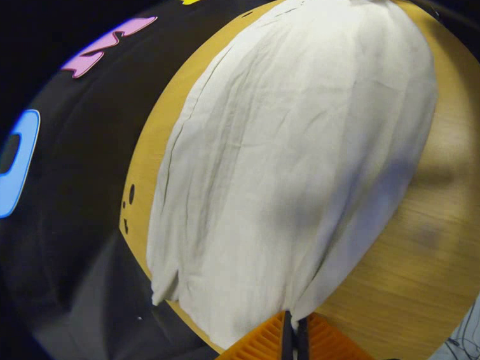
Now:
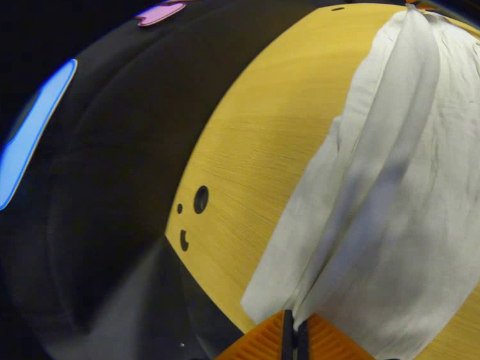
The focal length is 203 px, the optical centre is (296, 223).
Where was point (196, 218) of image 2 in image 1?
[130, 209]
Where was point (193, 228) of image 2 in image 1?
[129, 216]
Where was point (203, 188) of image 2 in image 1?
[133, 186]
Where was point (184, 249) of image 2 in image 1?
[126, 233]
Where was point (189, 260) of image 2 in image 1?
[130, 241]
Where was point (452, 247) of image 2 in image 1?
[194, 183]
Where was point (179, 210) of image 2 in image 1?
[123, 205]
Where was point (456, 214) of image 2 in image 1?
[199, 163]
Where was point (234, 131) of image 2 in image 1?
[150, 143]
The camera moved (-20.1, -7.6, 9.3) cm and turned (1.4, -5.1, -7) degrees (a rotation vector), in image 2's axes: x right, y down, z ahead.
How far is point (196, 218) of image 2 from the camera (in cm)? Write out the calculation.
Same point in image 1: (130, 209)
Lens distortion: too large to triangulate
Estimated depth ≈ 36.5 cm
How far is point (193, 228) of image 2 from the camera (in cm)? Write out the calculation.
Same point in image 1: (129, 216)
Lens distortion: too large to triangulate
Estimated depth ≈ 36.6 cm
